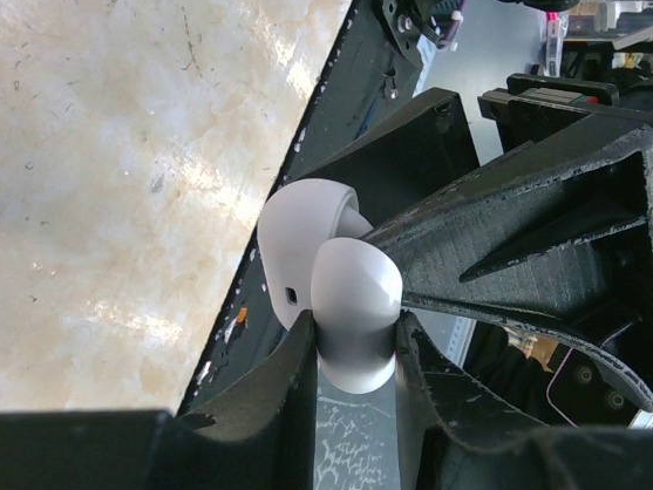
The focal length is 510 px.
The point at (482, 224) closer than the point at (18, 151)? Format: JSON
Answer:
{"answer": true}
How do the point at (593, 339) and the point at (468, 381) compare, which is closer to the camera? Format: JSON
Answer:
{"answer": "point at (468, 381)"}
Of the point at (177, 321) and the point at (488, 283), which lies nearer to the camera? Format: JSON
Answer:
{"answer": "point at (488, 283)"}
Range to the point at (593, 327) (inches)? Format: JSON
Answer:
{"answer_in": 5.9}
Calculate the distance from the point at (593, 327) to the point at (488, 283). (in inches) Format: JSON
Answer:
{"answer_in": 1.6}
